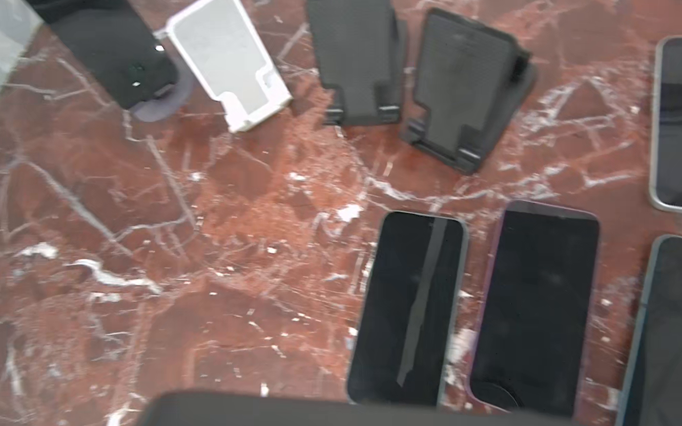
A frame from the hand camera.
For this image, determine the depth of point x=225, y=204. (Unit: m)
~0.354m

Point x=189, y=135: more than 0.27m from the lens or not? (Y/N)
Y

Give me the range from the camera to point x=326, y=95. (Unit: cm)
~37.4cm

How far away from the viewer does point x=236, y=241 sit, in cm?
~33.4cm

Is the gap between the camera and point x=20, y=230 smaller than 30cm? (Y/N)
N

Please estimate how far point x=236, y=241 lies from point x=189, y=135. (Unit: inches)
~5.6in

